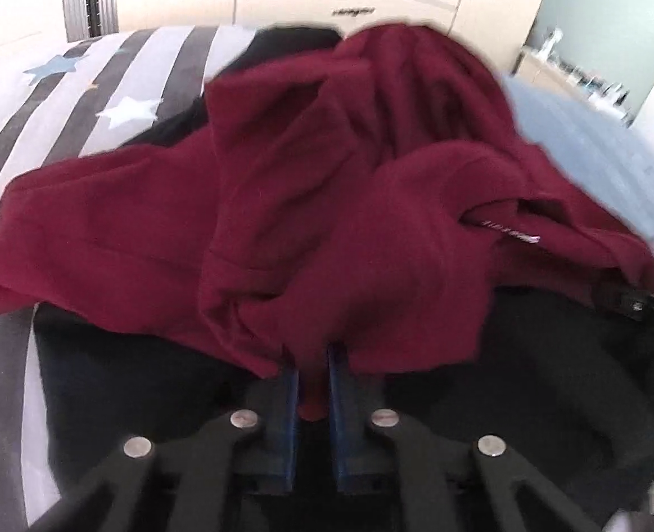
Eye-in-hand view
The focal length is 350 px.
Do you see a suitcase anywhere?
no
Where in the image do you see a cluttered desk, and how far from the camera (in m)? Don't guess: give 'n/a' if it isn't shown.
x=581, y=76, 0.89 meters
